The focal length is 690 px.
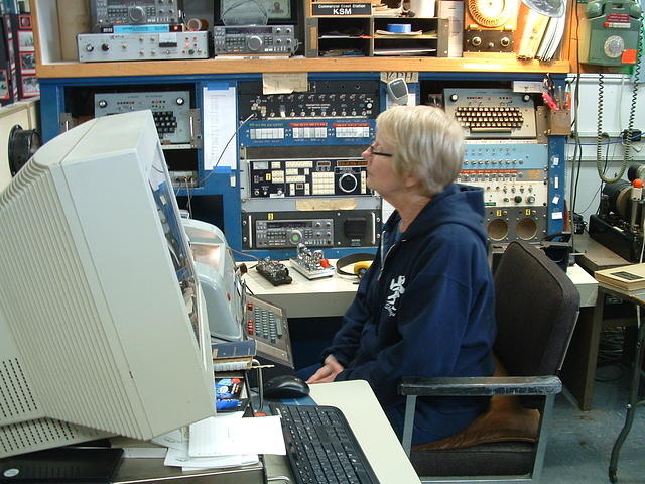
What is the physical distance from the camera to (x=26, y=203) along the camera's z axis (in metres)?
0.87

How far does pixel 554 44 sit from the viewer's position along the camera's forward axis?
2.87 metres

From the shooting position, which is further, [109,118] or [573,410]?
[573,410]

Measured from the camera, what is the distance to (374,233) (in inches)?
117

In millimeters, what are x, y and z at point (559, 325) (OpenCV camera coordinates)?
(581, 203, 1687)

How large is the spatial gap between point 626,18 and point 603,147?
1384mm

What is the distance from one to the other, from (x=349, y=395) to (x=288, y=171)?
59.0 inches

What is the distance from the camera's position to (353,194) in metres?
2.95

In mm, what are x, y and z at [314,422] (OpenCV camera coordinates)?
(-15, 358, 1365)

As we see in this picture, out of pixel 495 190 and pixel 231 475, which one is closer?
pixel 231 475

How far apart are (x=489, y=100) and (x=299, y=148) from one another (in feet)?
2.87

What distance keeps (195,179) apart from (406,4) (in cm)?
120

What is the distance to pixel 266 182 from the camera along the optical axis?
9.52 feet

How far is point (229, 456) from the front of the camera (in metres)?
1.07

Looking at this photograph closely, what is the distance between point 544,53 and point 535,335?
155cm

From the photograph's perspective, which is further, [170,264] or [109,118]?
[109,118]

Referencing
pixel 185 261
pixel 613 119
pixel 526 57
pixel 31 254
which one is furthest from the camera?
pixel 613 119

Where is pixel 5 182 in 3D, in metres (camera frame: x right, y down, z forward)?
(-1.17, -0.22, 2.55)

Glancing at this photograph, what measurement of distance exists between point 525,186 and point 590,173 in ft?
4.66

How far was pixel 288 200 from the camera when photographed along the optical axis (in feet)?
9.59

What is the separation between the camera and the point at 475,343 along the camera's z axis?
1.76 metres

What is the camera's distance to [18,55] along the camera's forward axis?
2.85 metres

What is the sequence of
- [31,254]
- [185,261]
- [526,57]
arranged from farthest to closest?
[526,57] > [185,261] > [31,254]
